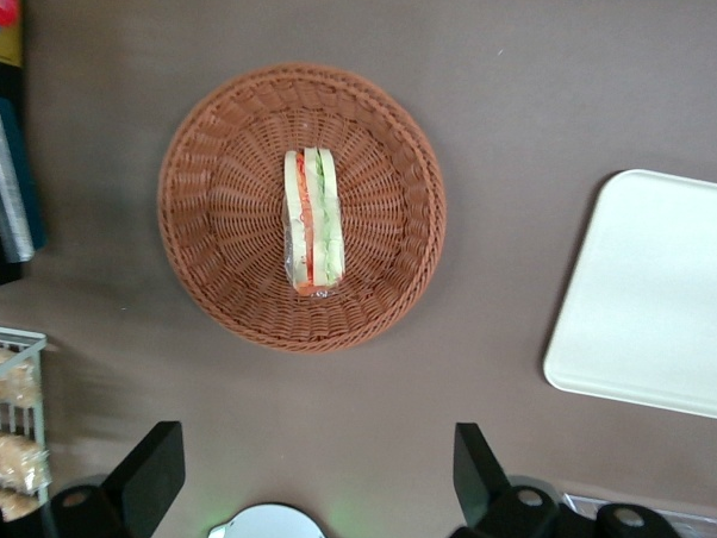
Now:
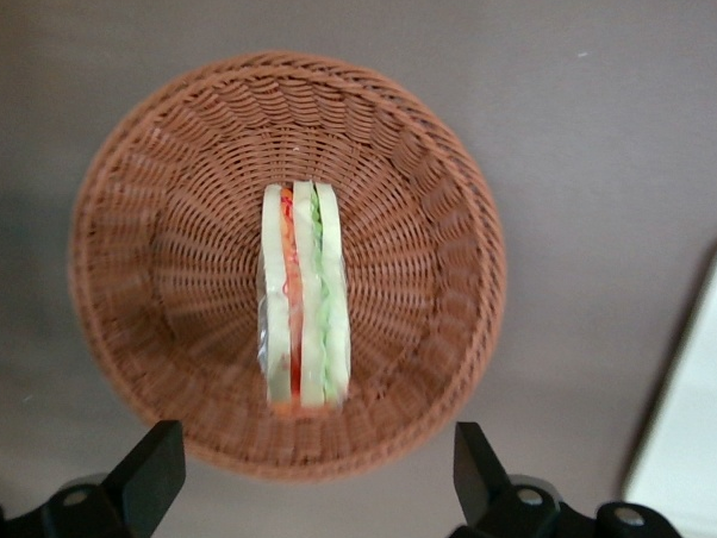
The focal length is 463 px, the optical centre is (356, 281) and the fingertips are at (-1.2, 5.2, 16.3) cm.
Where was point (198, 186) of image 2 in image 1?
[239, 153]
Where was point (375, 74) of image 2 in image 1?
[355, 75]
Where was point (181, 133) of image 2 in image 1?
[228, 118]
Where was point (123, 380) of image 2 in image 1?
[195, 286]
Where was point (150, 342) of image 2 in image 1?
[210, 262]
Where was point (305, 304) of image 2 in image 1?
[314, 226]
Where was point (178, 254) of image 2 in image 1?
[226, 201]
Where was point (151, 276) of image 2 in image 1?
[209, 217]
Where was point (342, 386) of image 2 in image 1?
[338, 273]
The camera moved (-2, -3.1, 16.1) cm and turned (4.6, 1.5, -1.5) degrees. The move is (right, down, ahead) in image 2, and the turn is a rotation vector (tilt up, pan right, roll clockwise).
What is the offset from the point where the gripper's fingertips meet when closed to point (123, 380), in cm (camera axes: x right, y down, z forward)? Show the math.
In image 1: (195, 286)
Lens distortion: small
With the camera's turn undone = (195, 286) rotated by (-4.6, -1.5, 1.5) degrees = (180, 319)
Parallax in y = 319 − 380 = -61 px
Pixels from centre = 319 − 281 = 38 px
Depth = (focal length × move down − pixels from centre × move ahead) / parallax = (463 × (-3.1) − 38 × 16.1) / (-61) = (-1435.3 − 611.8) / (-61) = -2047.1 / (-61) = 33.6 cm
Right of the camera ≈ -17.1 cm
Down from the camera ≈ 7.2 cm
Offset = (right, down, depth) − fingertips = (-17.1, 7.2, 33.6) − (-1.2, 5.2, 16.3) = (-15.9, 2.0, 17.3) cm
Is that point where the fingertips would close? no
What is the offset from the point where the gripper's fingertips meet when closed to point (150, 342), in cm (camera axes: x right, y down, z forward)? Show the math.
In image 1: (210, 262)
Lens distortion: small
With the camera's turn undone = (210, 262) rotated by (-4.6, -1.5, 1.5) degrees = (197, 295)
Parallax in x = 197 − 150 = 47 px
Pixels from centre = 197 − 356 = -159 px
Depth = (focal length × move right − pixels from centre × move ahead) / parallax = (463 × (-2) − (-159) × 16.1) / 47 = (-926 − (-2559.9)) / 47 = 1633.9 / 47 = 34.8 cm
Right of the camera = (x − centre x) × depth / focal length = (150 − 356) × 34.8 / 463 = -15.5 cm
Down from the camera = (y − centre y) × depth / focal length = (342 − 281) × 34.8 / 463 = 4.6 cm
Offset = (right, down, depth) − fingertips = (-15.5, 4.6, 34.8) − (-1.2, 5.2, 16.3) = (-14.3, -0.6, 18.5) cm
Is that point where the fingertips would close? no
